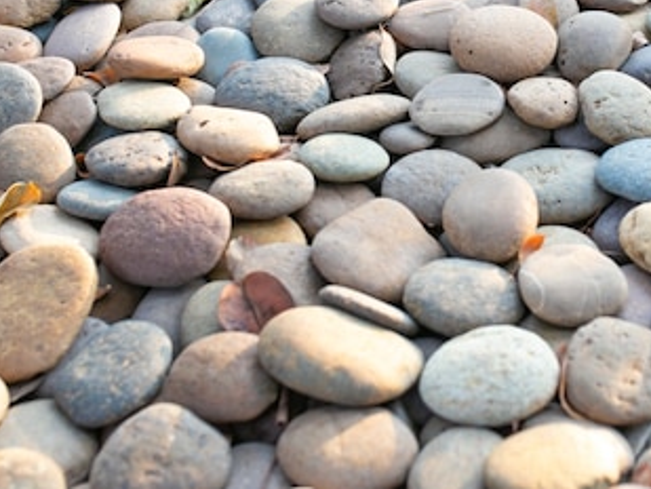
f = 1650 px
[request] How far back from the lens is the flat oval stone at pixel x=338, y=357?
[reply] ~63 centimetres.
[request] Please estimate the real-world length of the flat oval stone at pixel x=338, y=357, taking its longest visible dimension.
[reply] ~6 centimetres.
